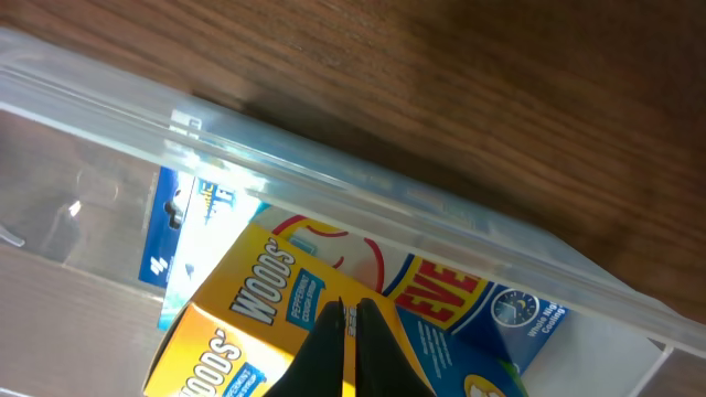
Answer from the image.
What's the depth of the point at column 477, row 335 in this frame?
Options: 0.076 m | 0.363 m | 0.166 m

0.166 m

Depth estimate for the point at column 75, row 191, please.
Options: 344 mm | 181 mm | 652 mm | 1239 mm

181 mm

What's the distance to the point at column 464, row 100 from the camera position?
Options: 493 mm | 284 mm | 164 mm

164 mm

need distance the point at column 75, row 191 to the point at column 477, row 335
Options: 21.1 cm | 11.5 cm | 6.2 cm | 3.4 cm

21.1 cm

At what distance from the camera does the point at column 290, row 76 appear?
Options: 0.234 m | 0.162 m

0.162 m

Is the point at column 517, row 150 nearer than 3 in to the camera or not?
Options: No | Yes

No

